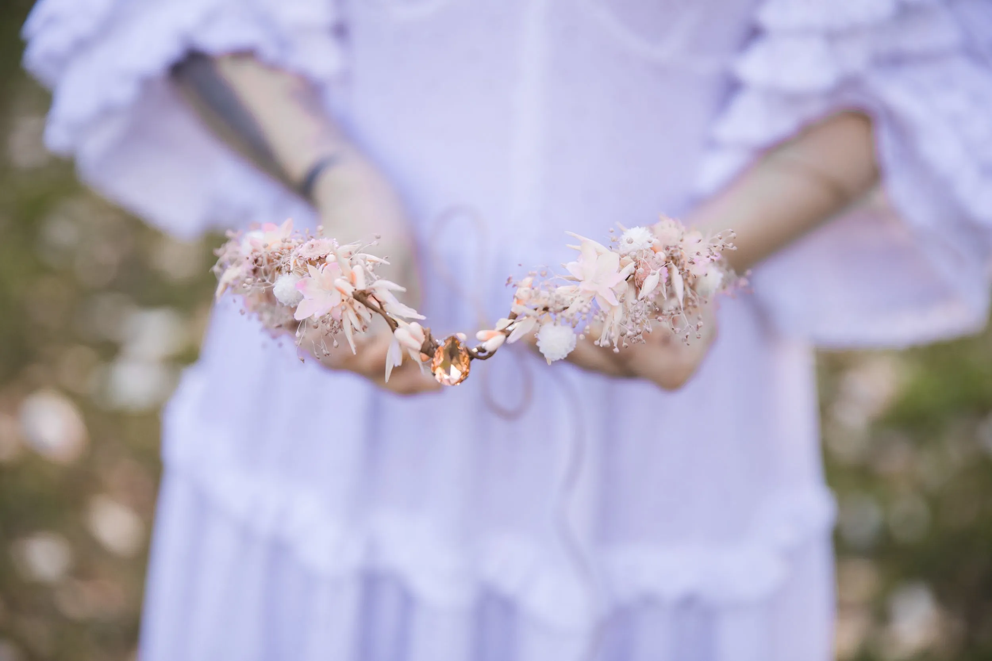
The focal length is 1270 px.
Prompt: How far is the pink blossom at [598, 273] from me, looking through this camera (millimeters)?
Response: roughly 612 millimeters

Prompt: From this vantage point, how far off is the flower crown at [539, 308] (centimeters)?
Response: roughly 61.7 centimeters

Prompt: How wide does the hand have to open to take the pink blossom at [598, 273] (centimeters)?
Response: roughly 3.3 centimeters

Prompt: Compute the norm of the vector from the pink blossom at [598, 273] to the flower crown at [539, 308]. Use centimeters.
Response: roughly 3.4 centimeters

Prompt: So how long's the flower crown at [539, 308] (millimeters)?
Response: roughly 251 millimeters

